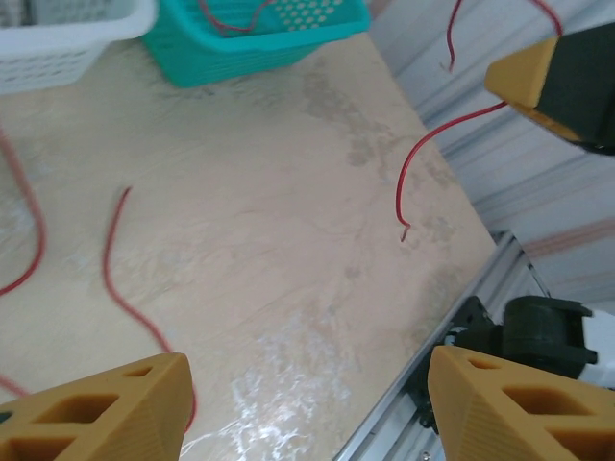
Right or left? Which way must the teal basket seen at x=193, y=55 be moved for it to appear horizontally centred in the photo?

right

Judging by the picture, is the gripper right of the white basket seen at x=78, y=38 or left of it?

right

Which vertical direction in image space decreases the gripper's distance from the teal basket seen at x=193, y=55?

up

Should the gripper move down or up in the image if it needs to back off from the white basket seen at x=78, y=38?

down

